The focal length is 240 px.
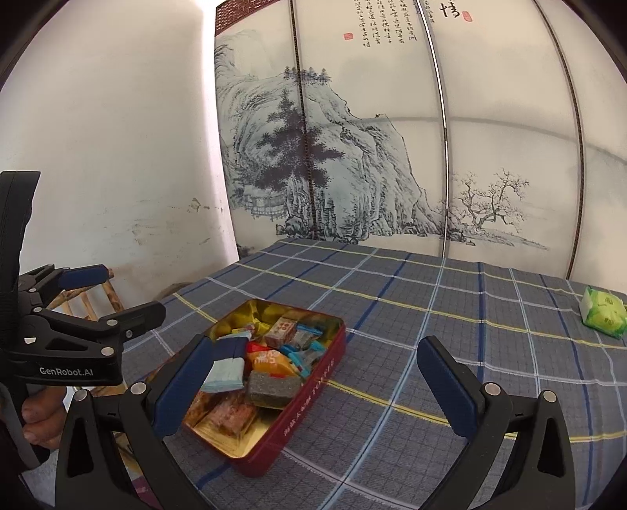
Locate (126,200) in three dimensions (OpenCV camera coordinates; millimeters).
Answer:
(-805, -279, 776)

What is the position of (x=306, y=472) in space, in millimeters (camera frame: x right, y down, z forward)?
(-7, 201, 171)

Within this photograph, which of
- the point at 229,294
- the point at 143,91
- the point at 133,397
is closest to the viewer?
the point at 133,397

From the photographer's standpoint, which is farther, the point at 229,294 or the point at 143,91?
the point at 143,91

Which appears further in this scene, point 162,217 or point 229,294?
point 162,217

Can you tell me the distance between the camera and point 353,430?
0.703 ft

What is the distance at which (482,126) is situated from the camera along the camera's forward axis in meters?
0.508

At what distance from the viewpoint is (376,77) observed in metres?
0.608

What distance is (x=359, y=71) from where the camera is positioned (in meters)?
0.622

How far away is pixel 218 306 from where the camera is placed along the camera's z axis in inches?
18.99

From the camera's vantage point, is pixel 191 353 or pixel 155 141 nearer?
pixel 191 353

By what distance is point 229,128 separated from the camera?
96.0 cm

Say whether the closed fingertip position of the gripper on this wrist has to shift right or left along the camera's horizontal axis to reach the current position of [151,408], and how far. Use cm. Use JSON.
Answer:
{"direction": "left", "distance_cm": 5.4}

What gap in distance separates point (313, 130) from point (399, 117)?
318mm

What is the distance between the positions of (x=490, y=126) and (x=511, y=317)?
1.857ft

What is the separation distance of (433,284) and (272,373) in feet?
1.289

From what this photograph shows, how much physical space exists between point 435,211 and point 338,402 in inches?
26.76

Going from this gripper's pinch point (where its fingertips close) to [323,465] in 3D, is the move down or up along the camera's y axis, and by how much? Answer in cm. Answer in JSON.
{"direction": "down", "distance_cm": 16.0}

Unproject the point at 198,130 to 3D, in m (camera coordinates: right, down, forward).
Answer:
(-0.583, -0.682, 0.978)

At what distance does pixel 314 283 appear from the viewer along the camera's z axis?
554mm

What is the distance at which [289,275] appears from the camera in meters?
0.602

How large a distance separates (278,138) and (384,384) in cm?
92.7

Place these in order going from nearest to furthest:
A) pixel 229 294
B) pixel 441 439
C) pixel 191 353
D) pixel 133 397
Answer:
pixel 133 397
pixel 191 353
pixel 441 439
pixel 229 294

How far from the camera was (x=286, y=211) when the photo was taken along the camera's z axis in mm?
998

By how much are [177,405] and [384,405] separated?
246 millimetres

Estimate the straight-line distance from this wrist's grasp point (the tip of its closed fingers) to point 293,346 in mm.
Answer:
223

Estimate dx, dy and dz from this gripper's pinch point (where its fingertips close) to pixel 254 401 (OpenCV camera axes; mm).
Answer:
(-67, 113, 102)
